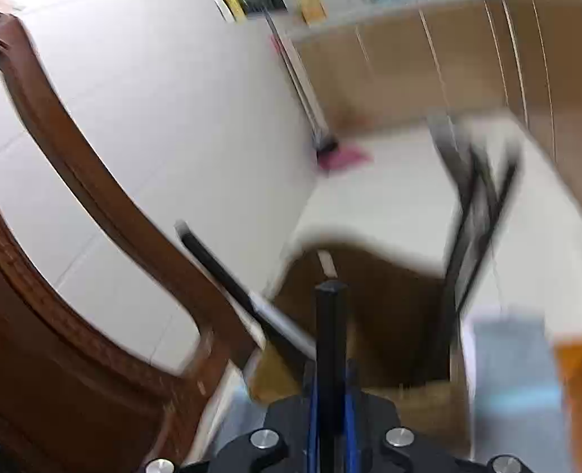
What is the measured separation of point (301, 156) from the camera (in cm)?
170.8

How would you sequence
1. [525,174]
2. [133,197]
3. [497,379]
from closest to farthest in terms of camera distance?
[497,379] → [133,197] → [525,174]

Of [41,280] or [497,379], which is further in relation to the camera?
[497,379]

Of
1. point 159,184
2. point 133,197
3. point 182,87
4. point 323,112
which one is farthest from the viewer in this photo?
point 323,112

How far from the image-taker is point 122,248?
325 mm

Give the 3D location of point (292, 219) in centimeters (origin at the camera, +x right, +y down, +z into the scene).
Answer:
(0.8, -7.4, 153.9)

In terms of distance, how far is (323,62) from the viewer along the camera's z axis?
6.229 feet

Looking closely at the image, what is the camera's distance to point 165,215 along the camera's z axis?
2.991 feet

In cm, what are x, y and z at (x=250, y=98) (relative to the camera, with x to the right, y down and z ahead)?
(-17.8, -58.0, 137.4)

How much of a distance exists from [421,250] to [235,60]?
41.57 inches

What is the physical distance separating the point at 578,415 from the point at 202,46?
55.28 inches

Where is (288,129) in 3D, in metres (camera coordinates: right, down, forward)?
(-0.021, -0.518, 1.630)

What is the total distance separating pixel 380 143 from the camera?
6.390ft

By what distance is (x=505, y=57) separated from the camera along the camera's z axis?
4.567ft

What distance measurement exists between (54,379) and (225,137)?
1085 millimetres

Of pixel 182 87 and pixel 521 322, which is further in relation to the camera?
pixel 182 87

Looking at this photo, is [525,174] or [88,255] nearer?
[88,255]

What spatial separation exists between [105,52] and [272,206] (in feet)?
2.877

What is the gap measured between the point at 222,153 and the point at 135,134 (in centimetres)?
37.3

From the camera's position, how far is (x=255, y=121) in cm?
138.9

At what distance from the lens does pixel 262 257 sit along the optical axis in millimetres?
1288

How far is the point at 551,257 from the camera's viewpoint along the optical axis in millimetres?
814

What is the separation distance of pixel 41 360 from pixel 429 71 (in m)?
2.085
